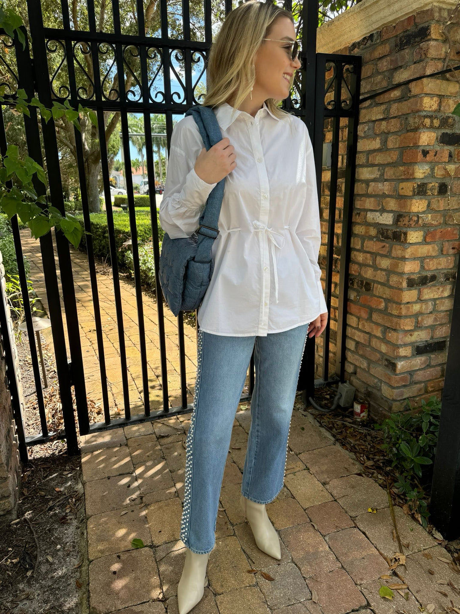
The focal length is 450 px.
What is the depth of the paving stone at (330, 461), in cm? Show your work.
Endpoints: (299, 455), (361, 469)
Physical size ≈ 34.6 cm
Size in the image = √((361 − 299)² + (469 − 455)²) = 64 px
Distance from the camera = focal length × physical size ÷ size in the image = 450 × 34.6 ÷ 64 = 243.3 cm
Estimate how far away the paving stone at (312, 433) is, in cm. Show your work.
Endpoints: (288, 440), (333, 440)
Physical size ≈ 27.0 cm
Size in the image = 333 − 288 = 45 px
Distance from the camera = focal length × physical size ÷ size in the image = 450 × 27.0 ÷ 45 = 270.0 cm
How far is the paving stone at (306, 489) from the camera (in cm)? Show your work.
Endpoints: (285, 478), (332, 499)
Physical size ≈ 25.9 cm
Size in the image = √((332 − 285)² + (499 − 478)²) = 51 px
Distance from the camera = focal length × physical size ÷ size in the image = 450 × 25.9 ÷ 51 = 228.5 cm
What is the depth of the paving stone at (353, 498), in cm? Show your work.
Endpoints: (326, 485), (388, 505)
Physical size ≈ 31.9 cm
Size in the image = √((388 − 326)² + (505 − 485)²) = 65 px
Distance from the camera = focal length × physical size ÷ size in the image = 450 × 31.9 ÷ 65 = 220.8 cm
